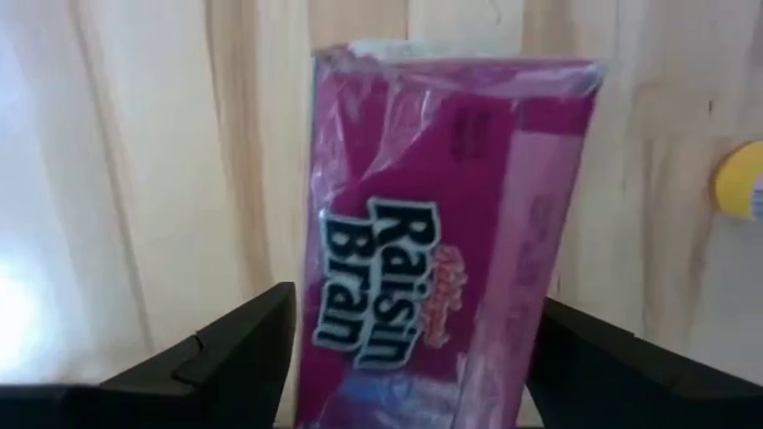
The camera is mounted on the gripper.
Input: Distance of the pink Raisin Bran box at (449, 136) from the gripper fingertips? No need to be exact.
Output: Approx. 6cm.
